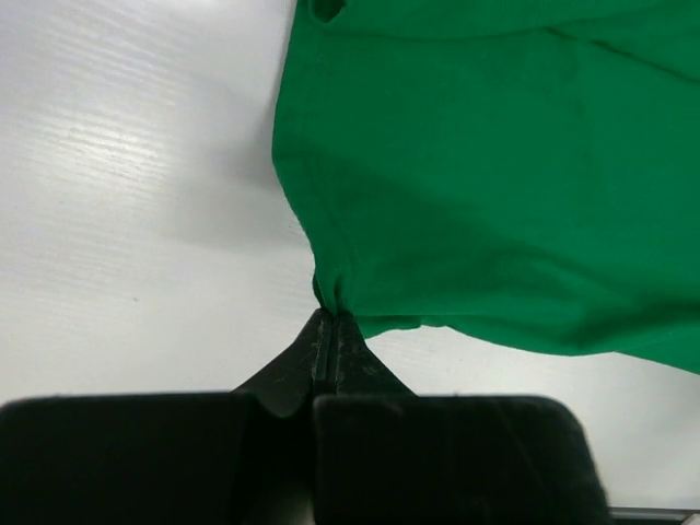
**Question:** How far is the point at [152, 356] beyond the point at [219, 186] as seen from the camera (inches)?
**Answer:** 1.5

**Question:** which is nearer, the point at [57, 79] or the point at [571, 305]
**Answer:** point at [57, 79]

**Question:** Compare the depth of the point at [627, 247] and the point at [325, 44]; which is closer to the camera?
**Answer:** point at [325, 44]

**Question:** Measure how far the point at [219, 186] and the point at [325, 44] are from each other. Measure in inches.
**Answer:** 3.1

